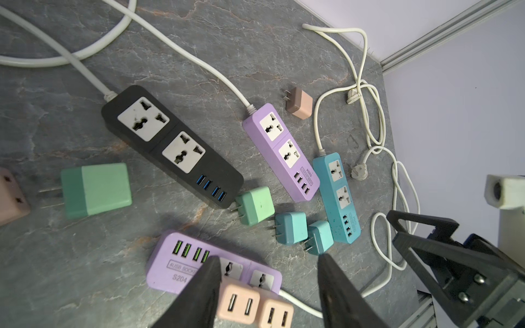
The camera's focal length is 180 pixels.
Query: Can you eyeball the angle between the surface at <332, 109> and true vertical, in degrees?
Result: Approx. 90°
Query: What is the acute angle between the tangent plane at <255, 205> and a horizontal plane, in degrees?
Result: Approx. 1°
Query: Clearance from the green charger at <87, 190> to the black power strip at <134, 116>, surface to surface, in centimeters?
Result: Approx. 1.6 centimetres
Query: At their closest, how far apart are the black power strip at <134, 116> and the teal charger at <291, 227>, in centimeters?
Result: Approx. 8.2 centimetres
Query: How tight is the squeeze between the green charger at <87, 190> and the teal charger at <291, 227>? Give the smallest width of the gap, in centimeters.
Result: Approx. 18.7 centimetres
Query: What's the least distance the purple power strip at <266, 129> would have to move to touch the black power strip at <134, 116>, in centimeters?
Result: Approx. 6.0 centimetres
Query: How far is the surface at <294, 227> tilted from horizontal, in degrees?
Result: Approx. 1°
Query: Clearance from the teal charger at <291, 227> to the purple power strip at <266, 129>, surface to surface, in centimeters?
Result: Approx. 1.6 centimetres
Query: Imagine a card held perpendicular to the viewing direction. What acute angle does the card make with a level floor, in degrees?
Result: Approx. 34°
